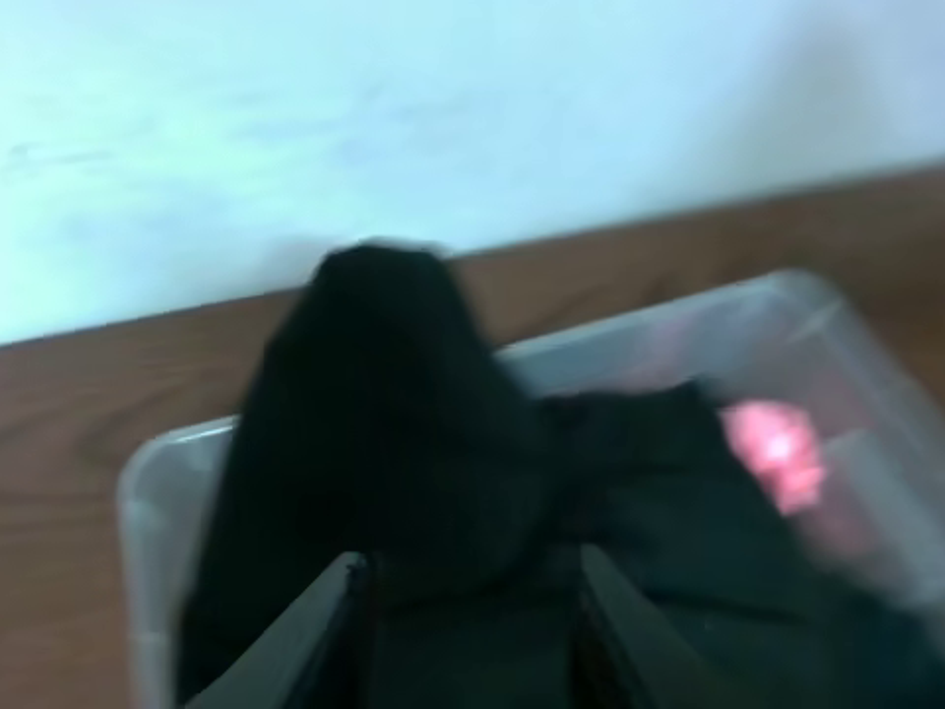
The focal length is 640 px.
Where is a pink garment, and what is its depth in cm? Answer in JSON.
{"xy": [770, 432], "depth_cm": 37.6}
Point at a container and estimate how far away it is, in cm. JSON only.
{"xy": [918, 520], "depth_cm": 33.6}
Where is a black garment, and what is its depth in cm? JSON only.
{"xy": [402, 461], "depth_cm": 27.5}
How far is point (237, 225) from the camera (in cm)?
44.7
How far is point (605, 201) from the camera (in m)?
0.559
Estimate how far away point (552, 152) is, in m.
0.491
